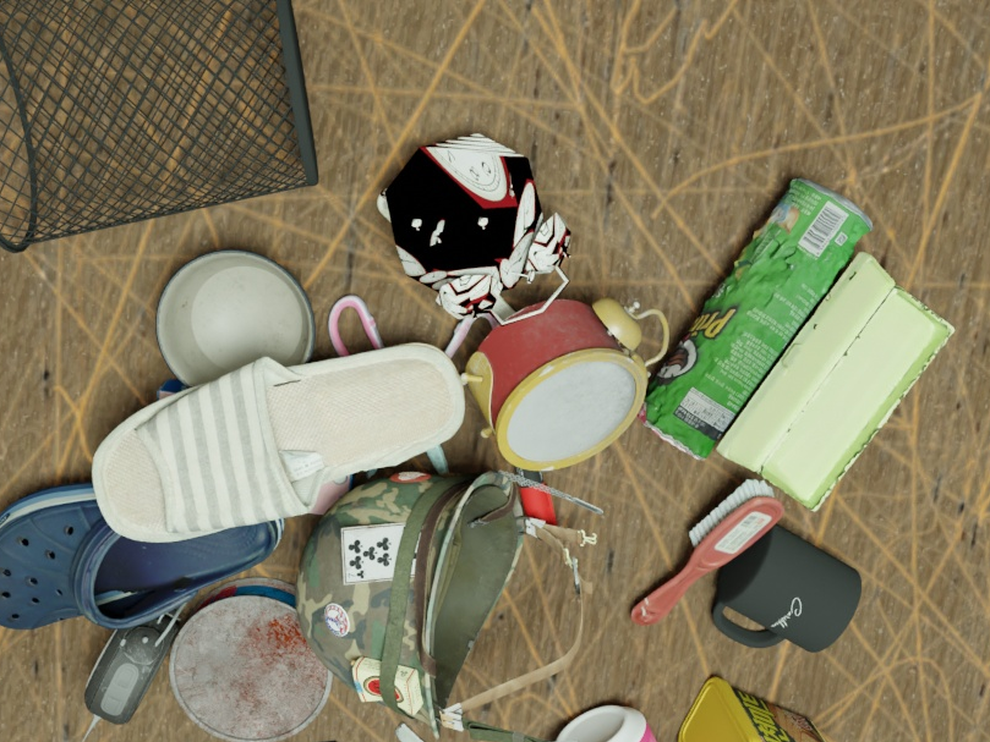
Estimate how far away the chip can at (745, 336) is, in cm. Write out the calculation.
Opposite edges: (837, 195), (666, 441)
True size across the line of sight ≈ 23.1 cm
Apparent size = √((837 - 666)² + (441 - 195)²) = 300 px
Focal length ≈ 1120 px
Distance = focal length × true size / apparent size = 1120 × 23.1 / 300 = 86.2 cm
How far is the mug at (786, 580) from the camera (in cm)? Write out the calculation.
Opposite edges: (722, 567), (841, 635)
True size across the line of sight ≈ 11.3 cm
Apparent size = √((841 - 722)² + (635 - 567)²) = 137 px
Distance = focal length × true size / apparent size = 1120 × 11.3 / 137 = 92.4 cm
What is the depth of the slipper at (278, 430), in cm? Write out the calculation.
Opposite edges: (100, 514), (456, 366)
True size across the line of sight ≈ 27.6 cm
Apparent size = √((456 - 100)² + (514 - 366)²) = 386 px
Distance = focal length × true size / apparent size = 1120 × 27.6 / 386 = 80.1 cm
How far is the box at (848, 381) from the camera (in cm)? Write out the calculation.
Opposite edges: (909, 292), (766, 481)
True size across the line of sight ≈ 18.7 cm
Apparent size = √((909 - 766)² + (481 - 292)²) = 237 px
Distance = focal length × true size / apparent size = 1120 × 18.7 / 237 = 88.4 cm
